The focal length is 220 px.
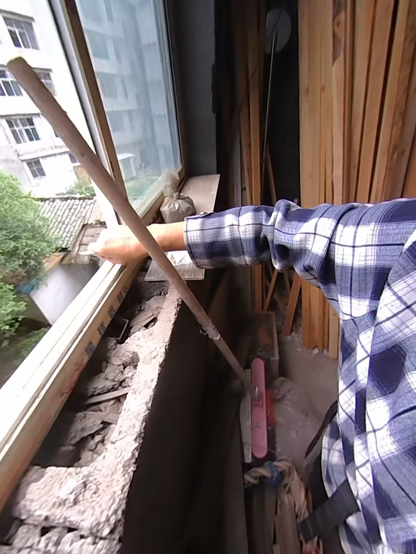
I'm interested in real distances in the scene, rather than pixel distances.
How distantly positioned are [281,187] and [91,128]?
5.767ft

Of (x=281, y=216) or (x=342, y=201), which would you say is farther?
(x=342, y=201)

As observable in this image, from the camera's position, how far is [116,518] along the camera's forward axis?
7.93 inches

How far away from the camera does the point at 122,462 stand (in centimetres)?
23.0

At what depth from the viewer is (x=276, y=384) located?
1.017 m

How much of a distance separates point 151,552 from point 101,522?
0.444m

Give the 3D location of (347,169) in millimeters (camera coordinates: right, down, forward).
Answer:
(736, -569, 1180)

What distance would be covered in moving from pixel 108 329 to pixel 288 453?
814 millimetres

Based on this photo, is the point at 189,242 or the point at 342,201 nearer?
the point at 189,242

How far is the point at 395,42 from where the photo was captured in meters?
1.079

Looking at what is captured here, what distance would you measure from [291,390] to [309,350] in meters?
0.659

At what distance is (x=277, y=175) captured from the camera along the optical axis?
1783 millimetres

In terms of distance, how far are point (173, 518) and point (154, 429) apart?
19.3 cm

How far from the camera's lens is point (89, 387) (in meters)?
0.331

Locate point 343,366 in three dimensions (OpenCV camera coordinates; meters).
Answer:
(0.168, 0.111, 0.277)

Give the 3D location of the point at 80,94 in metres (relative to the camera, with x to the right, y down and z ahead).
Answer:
(-0.196, -0.281, 0.344)

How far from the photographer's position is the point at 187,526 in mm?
521

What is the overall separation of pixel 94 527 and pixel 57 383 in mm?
152

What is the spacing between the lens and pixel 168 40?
801 millimetres

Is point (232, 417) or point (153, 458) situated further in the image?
point (232, 417)

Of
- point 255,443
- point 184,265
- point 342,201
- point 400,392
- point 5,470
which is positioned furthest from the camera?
point 342,201

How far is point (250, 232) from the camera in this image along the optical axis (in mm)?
359

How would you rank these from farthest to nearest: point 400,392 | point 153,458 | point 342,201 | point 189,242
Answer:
point 342,201, point 153,458, point 189,242, point 400,392
